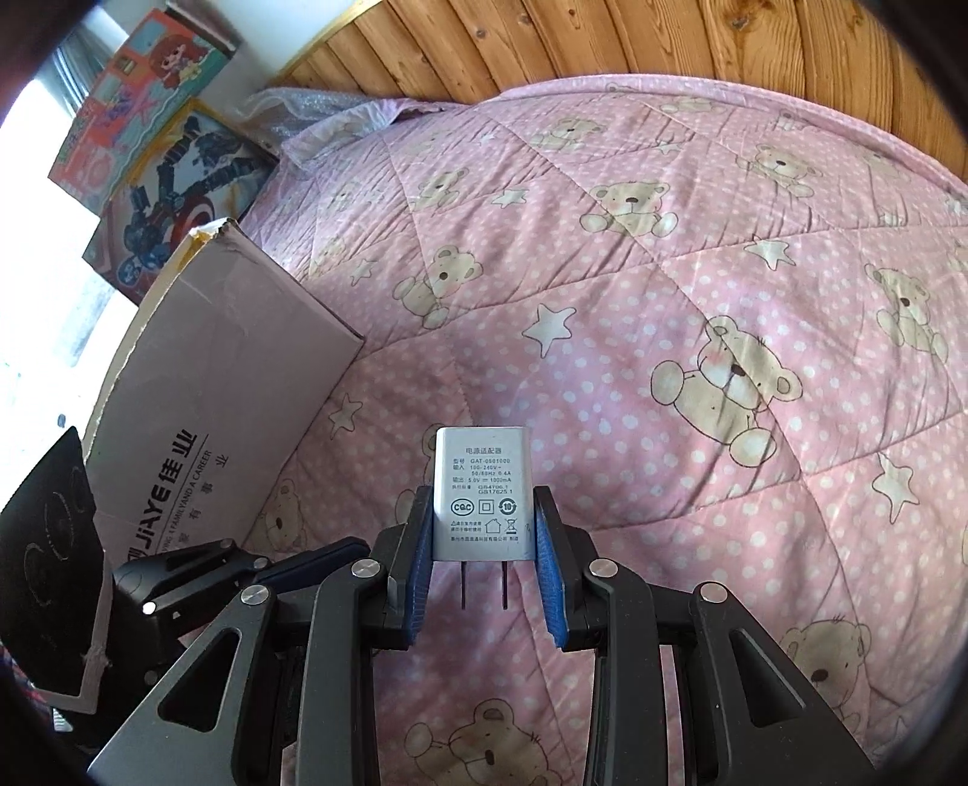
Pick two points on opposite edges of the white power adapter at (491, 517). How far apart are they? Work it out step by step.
Real span ≈ 2.9 cm
Opposite edges: (434, 517), (533, 517)
Span in the image = 533 - 434 = 99 px
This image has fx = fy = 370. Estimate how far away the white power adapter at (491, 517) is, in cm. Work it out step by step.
Distance from the camera = focal length · real span / span in the image = 370 · 2.9 / 99 = 10.8 cm
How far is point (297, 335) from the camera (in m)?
0.192
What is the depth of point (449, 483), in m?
0.109
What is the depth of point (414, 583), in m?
0.078
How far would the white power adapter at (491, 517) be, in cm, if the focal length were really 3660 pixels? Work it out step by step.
Distance from the camera = focal length · real span / span in the image = 3660 · 2.9 / 99 = 107.2 cm
